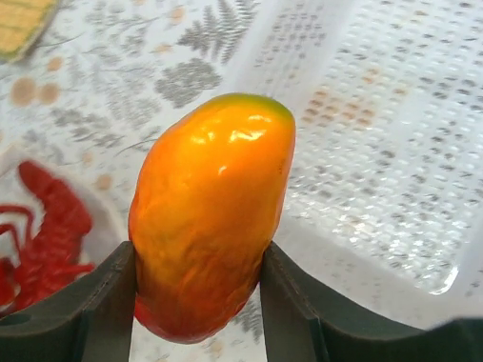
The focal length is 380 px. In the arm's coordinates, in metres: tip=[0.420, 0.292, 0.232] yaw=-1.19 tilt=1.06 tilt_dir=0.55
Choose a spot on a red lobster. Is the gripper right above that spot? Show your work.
Red lobster: pixel (48, 267)
Going straight down, the gripper lands at: (200, 250)
Offset right in the image ~ -0.165 m
Offset up in the image ~ -0.008 m
Image right, in the arm's axes = (cos(yaw), sin(yaw)) = (cos(-1.19), sin(-1.19)) = (0.372, -0.928)
Image up, in the arm's axes = (-sin(yaw), cos(yaw)) = (0.928, 0.372)
Move = offset right * image right + offset up * image up = -0.165 * (0.372, -0.928) + (-0.008) * (0.928, 0.372) = (-0.069, 0.150) m
New position = tip + move = (0.420, 0.292) + (-0.069, 0.150) = (0.351, 0.442) m
Distance to move = sqrt((-0.069)**2 + 0.150**2) = 0.165 m
Lined up (within 0.02 m)? 0.165 >= 0.02, so no
